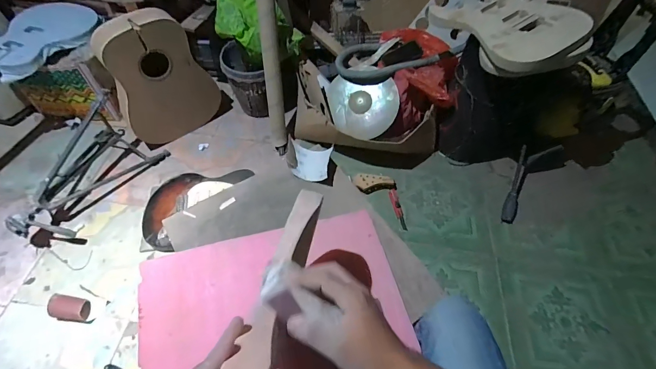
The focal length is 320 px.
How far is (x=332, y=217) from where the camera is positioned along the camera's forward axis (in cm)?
76.5

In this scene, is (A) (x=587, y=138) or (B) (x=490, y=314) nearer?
(B) (x=490, y=314)

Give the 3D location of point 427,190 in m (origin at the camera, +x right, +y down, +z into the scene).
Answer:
(0.405, 0.026, 1.329)

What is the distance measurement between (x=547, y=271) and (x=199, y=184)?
1331mm

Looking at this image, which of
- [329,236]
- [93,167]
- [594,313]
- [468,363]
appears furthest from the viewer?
[93,167]

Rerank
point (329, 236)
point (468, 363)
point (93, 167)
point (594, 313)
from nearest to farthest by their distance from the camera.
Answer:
point (468, 363), point (329, 236), point (594, 313), point (93, 167)

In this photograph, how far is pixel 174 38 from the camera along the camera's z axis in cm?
113.9

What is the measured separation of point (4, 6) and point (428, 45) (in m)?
1.714

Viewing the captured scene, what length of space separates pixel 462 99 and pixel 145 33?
113.9cm

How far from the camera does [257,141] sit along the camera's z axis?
4.705 ft

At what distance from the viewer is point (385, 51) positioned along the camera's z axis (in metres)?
1.336

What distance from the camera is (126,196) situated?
1.249 meters

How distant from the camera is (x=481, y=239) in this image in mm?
1208

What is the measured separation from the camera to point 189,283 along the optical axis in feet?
2.245

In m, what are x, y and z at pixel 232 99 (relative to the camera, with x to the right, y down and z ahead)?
(-0.446, -0.397, 1.520)

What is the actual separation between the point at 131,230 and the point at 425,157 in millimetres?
1183

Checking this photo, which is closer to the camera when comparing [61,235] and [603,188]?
[61,235]

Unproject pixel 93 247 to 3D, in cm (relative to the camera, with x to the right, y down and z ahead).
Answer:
(-83.0, 22.4, 115.1)

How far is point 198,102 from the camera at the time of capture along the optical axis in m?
1.363

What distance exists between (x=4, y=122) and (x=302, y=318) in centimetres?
179.0

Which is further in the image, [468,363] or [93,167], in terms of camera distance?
[93,167]

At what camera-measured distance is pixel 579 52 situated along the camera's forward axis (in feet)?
3.011

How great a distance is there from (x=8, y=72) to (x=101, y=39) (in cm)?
43.4
